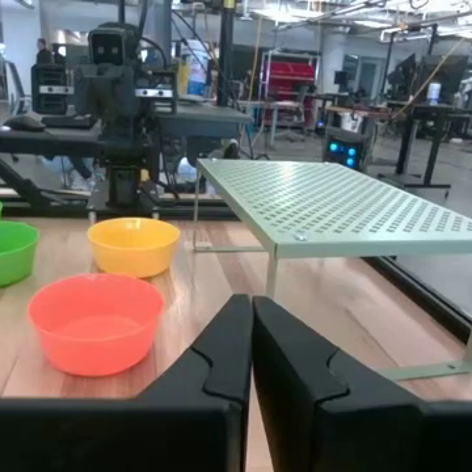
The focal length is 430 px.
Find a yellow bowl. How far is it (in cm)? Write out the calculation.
Pixel: (131, 260)
Endpoints: (92, 247), (175, 247)
Size in the image = 175 − 92 = 83 px
Actual size ≈ 10.1 cm
Distance from the camera = focal length × actual size / size in the image = 430 × 10.1 / 83 = 52.3 cm
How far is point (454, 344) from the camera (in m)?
0.447
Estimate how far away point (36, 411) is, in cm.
3.5
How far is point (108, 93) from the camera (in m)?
0.519
